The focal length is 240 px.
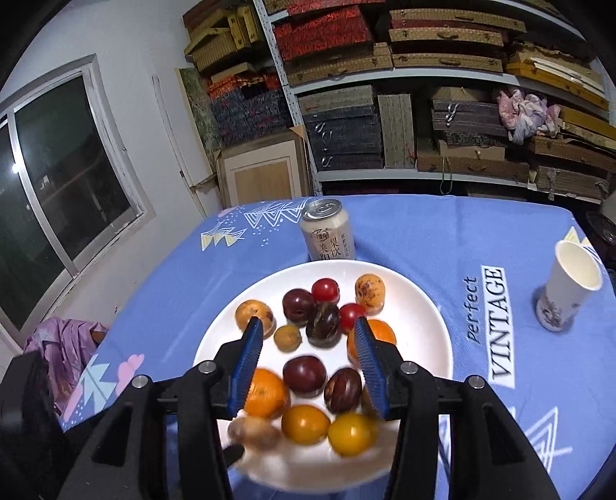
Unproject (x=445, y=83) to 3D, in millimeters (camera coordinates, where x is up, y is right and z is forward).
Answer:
(855, 649, 741)

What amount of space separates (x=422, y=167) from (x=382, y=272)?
1016mm

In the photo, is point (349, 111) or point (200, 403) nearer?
point (200, 403)

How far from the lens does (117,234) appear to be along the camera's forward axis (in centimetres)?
98.7

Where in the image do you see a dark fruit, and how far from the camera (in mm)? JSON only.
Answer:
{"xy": [322, 324], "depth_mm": 220}

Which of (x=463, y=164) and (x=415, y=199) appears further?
(x=463, y=164)

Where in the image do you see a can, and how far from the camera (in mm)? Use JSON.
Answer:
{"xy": [327, 234], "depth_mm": 286}

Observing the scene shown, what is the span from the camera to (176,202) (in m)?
1.237

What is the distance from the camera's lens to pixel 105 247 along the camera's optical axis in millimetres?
910

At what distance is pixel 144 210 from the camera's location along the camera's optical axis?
1102 mm

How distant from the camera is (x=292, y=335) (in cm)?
23.2

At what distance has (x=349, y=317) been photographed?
0.752 ft

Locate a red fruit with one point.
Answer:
[352,315]

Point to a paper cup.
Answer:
(566, 296)

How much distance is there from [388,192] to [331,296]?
1.105 meters

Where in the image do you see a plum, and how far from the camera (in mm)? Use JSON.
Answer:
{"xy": [298, 303], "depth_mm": 248}

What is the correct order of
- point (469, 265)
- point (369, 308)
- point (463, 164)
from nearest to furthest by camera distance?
point (369, 308)
point (469, 265)
point (463, 164)

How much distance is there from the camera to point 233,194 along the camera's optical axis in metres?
1.407

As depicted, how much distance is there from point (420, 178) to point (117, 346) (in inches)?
51.43

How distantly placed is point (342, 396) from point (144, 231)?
135.7cm

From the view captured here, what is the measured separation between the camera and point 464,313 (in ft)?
0.715

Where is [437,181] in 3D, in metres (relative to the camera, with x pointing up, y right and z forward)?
(0.407, 0.647, 1.018)
